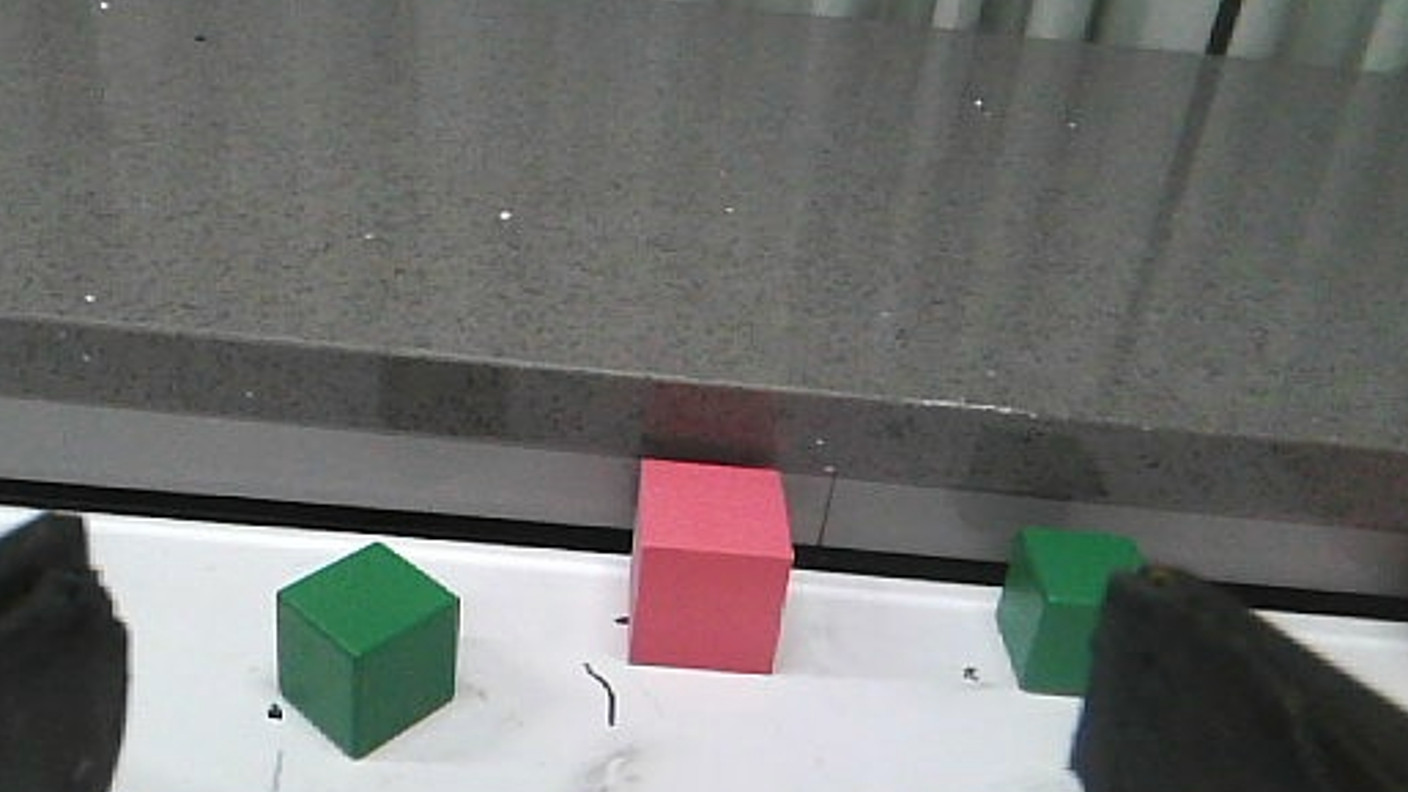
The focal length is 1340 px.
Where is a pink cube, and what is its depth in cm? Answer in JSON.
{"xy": [716, 527], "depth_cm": 52.9}
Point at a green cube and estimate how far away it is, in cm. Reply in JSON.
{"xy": [368, 623], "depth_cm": 47.9}
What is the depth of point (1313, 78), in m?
1.087
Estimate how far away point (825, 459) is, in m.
0.579
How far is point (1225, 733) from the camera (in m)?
0.083
